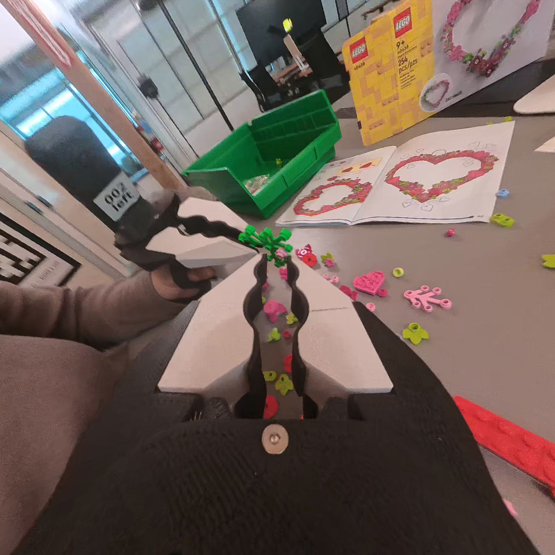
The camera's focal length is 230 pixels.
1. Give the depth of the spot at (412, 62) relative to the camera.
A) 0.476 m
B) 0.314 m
B
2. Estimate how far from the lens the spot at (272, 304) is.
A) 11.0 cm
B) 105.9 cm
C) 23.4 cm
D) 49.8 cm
C
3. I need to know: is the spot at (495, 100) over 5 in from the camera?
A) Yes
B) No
A
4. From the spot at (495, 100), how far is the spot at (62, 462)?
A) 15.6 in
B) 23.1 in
B
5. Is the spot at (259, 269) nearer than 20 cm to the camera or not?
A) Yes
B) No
A
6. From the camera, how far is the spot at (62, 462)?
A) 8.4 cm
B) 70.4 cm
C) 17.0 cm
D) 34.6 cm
C
